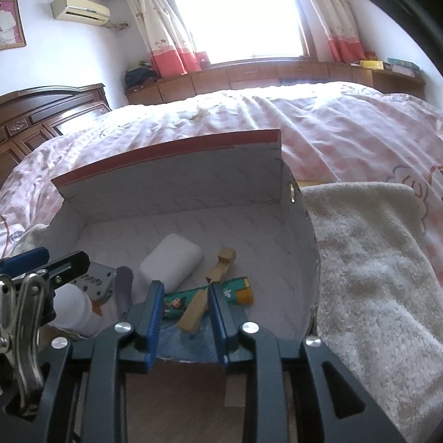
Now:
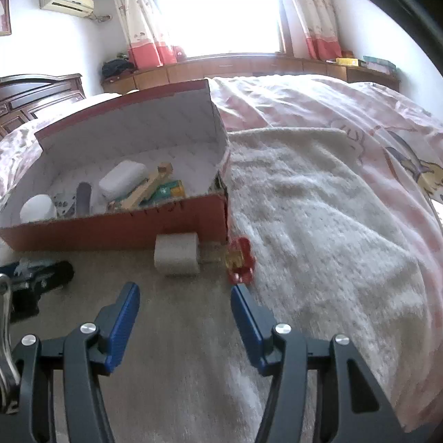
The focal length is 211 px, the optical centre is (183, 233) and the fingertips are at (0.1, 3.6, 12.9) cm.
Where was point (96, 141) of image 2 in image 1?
[129, 194]
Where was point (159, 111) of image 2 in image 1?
[211, 166]
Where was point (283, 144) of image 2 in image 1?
[354, 209]
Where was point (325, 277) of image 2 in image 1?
[379, 399]
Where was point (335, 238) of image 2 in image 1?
[398, 353]
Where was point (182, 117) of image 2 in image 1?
[241, 175]
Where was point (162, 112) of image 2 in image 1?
[215, 167]
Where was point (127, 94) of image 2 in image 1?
[170, 142]
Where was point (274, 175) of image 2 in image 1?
[349, 264]
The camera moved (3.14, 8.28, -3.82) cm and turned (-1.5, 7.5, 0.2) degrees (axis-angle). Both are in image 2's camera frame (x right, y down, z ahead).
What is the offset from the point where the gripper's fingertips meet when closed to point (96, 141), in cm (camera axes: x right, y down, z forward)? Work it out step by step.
In image 1: (129, 194)
Lens distortion: too large to triangulate
Estimated depth ≈ 26.5 cm
Right of the camera ≈ -12.6 cm
Down from the camera ≈ -13.3 cm
From the fingertips = (right, down, depth) − fingertips = (-12.6, -13.3, 26.5) − (0.1, 3.6, 12.9) = (-12.7, -16.9, 13.6) cm
Between the fingers? no
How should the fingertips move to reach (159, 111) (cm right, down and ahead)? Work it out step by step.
In image 1: (211, 166)
Lens distortion: too large to triangulate
Estimated depth ≈ 22.8 cm
Right of the camera ≈ -2.9 cm
Down from the camera ≈ -15.0 cm
From the fingertips = (right, down, depth) − fingertips = (-2.9, -15.0, 22.8) − (0.1, 3.6, 12.9) = (-3.0, -18.6, 9.9) cm
Between the fingers? no
